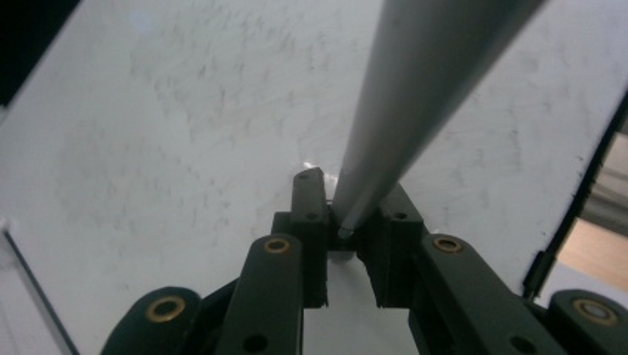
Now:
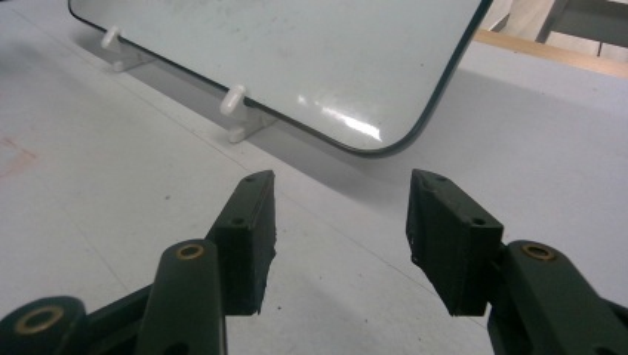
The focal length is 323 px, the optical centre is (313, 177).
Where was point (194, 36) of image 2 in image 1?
[79, 272]
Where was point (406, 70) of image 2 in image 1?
out of view
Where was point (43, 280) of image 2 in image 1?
out of view
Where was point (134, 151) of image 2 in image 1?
out of view
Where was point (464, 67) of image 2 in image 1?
hidden
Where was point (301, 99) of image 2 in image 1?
out of view
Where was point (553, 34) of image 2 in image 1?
hidden
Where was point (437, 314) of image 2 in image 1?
out of view
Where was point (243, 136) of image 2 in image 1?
out of view
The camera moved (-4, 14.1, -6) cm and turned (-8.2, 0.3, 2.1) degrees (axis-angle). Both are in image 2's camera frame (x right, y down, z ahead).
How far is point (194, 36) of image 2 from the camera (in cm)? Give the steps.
Same point in image 1: (79, 272)
Lens distortion: small
Without the rotation = (79, 272) rotated by (8.2, -0.3, -2.1) degrees = (87, 232)
Disparity in y = 232 − 36 = 196 px
Pixels from centre = 232 − 177 = 55 px
Depth = (focal length × move down − pixels from centre × move ahead) ÷ disparity = (323 × 14.1 − 55 × (-6)) ÷ 196 = (4554.3 − (-330)) ÷ 196 = 4884.3 ÷ 196 = 24.9 cm
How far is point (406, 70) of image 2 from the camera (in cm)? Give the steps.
Same point in image 1: out of view, so can't triangulate
Depth ≈ 17.2 cm
